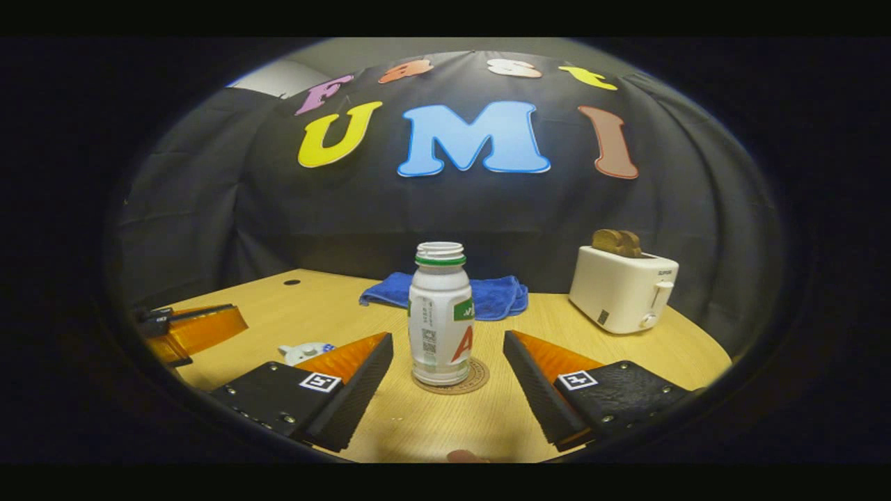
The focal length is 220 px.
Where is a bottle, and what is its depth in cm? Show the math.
Position in the image: (439, 313)
Edge pixels: (408, 314), (474, 314)
Apparent span = 474 − 408 = 66 px
True span ≈ 6.1 cm
Distance from the camera = focal length × true span ÷ apparent span = 220 × 6.1 ÷ 66 = 20.3 cm
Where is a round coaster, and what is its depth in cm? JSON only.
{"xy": [477, 379], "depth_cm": 22.3}
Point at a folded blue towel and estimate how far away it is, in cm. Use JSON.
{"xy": [487, 292], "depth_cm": 42.5}
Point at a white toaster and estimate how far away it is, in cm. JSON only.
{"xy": [619, 289], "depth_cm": 26.0}
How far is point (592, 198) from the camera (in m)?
0.433
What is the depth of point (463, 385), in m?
0.212
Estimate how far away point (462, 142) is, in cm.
48.3
